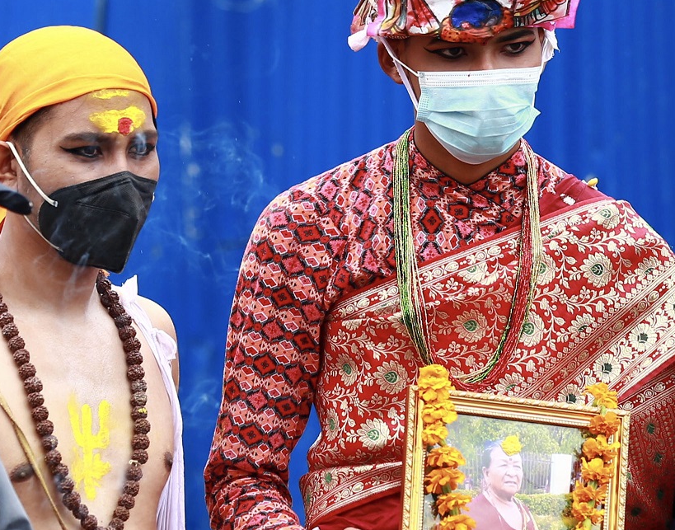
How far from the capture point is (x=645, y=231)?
6.89m

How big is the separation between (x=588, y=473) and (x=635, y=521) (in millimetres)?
472

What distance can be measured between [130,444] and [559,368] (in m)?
0.95

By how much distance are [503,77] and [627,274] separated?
1.60 feet

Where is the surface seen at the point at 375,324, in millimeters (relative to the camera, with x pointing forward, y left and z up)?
(6722, -78, -121)

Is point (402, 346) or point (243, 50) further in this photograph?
point (243, 50)

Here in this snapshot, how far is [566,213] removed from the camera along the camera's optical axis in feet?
22.4

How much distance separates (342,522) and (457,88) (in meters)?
0.92

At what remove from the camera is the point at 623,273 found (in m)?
6.78

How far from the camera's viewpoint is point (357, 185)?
6.96m

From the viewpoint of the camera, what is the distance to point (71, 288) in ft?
23.1

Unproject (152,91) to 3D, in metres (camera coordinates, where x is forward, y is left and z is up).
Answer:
(11.07, 0.62, 0.58)

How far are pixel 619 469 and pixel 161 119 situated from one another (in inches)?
200

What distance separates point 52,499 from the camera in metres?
6.64

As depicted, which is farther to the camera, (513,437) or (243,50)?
(243,50)

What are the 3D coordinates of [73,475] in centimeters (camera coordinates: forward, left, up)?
(677, 54, -43)

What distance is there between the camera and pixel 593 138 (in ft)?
34.8

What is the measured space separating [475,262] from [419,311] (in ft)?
0.51

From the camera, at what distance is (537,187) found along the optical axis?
6889mm

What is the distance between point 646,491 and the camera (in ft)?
22.2

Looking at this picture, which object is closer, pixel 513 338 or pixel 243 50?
pixel 513 338
